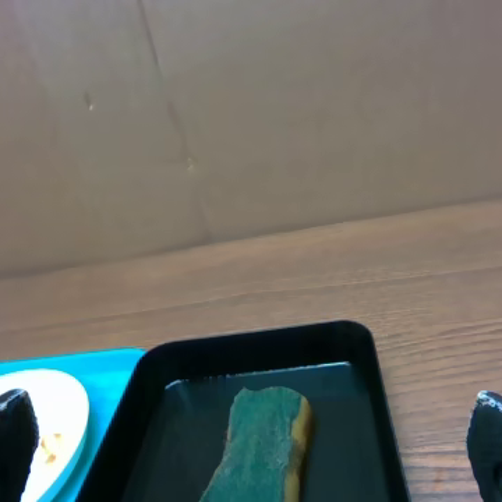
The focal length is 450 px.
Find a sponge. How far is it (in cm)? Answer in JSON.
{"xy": [271, 413], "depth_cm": 30.0}
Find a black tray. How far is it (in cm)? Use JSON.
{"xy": [159, 455], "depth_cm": 32.0}
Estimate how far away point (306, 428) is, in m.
0.30
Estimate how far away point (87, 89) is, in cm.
56.7
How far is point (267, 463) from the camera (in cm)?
26.6
